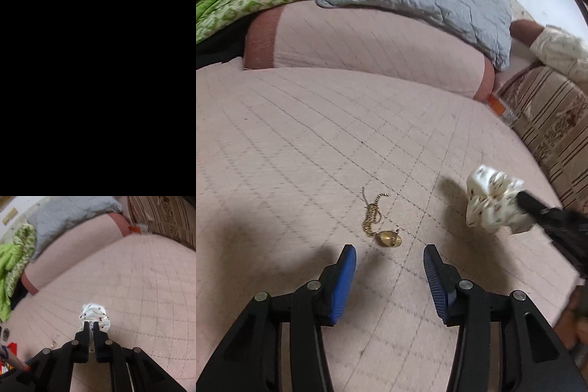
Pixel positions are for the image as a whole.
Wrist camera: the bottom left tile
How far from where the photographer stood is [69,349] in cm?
6.6

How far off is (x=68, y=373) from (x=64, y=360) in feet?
0.040

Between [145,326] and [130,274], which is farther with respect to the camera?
[130,274]

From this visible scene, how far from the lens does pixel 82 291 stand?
281 mm

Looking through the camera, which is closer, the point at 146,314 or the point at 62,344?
the point at 146,314

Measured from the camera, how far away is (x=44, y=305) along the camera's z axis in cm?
33.7

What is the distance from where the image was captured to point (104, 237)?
43.9cm

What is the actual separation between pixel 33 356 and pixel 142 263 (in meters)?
0.445

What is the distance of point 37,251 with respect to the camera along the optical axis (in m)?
0.402

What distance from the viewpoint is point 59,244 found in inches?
16.58

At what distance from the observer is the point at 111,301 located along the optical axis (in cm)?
21.2

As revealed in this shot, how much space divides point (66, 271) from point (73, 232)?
227mm

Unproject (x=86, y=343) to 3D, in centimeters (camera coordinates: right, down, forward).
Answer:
(-1.1, 4.7, 7.8)

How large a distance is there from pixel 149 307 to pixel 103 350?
0.133 metres

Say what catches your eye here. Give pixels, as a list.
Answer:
- small dark hair clip [6, 334]
- green blanket [6, 268]

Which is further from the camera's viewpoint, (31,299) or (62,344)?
(31,299)

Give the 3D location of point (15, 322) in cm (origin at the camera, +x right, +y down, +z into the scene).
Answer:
(-50.9, 16.7, 38.5)

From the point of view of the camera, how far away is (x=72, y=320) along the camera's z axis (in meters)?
0.222
